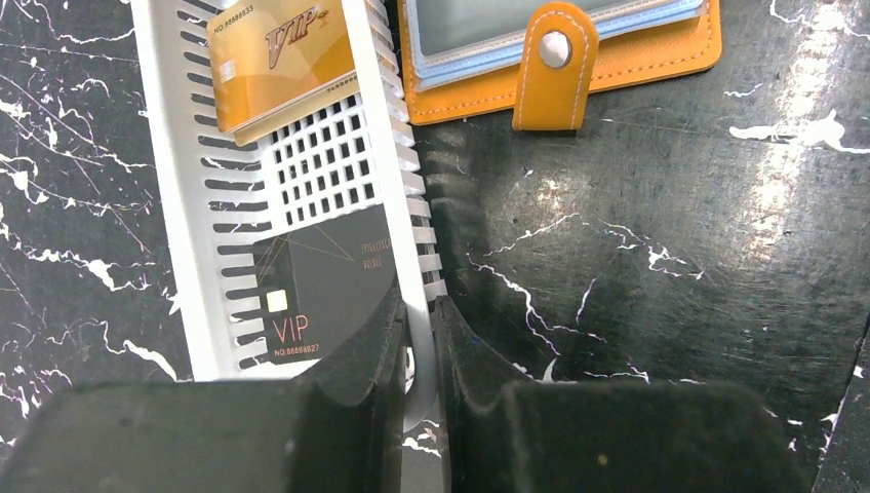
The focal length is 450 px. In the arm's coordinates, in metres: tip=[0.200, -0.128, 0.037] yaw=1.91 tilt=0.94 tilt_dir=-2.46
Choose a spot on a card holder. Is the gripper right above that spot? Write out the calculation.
Card holder: pixel (672, 50)
Where the gripper would land: (447, 295)
Gap right in the image ≈ 0.075 m
Gap up in the image ≈ 0.078 m
Image right, in the arm's axes = (cos(yaw), sin(yaw)) = (cos(1.91), sin(1.91)) = (-0.333, 0.943)
Image up, in the arm's axes = (-sin(yaw), cos(yaw)) = (-0.943, -0.333)
Move = gap right * image right + gap up * image up = 0.075 * (-0.333, 0.943) + 0.078 * (-0.943, -0.333) = (-0.099, 0.045) m
Target = tip + move = (0.200, -0.128) + (-0.099, 0.045) = (0.101, -0.083) m
Length of the move = sqrt((-0.099)^2 + 0.045^2) = 0.109 m
Lined up (within 0.02 m)? 0.109 >= 0.02, so no
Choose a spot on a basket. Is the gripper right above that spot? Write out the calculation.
Basket: pixel (243, 194)
Where the gripper would land: (447, 295)
Gap right in the image ≈ -0.095 m
Gap up in the image ≈ 0.042 m
Image right, in the arm's axes = (cos(yaw), sin(yaw)) = (cos(1.91), sin(1.91)) = (-0.333, 0.943)
Image up, in the arm's axes = (-sin(yaw), cos(yaw)) = (-0.943, -0.333)
Move = gap right * image right + gap up * image up = -0.095 * (-0.333, 0.943) + 0.042 * (-0.943, -0.333) = (-0.008, -0.104) m
Target = tip + move = (0.200, -0.128) + (-0.008, -0.104) = (0.192, -0.232) m
Length of the move = sqrt((-0.008)^2 + (-0.104)^2) = 0.104 m
Lined up (within 0.02 m)? 0.104 >= 0.02, so no
